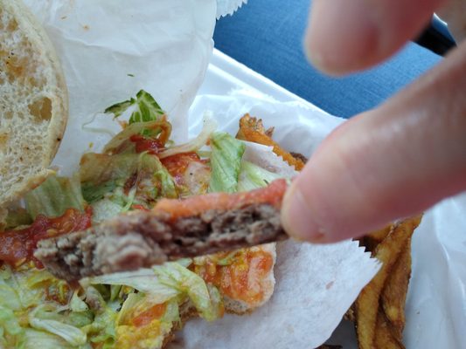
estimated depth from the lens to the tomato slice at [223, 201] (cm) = 25.3
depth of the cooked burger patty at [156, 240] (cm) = 24.7
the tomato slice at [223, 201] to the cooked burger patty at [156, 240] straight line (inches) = 1.0
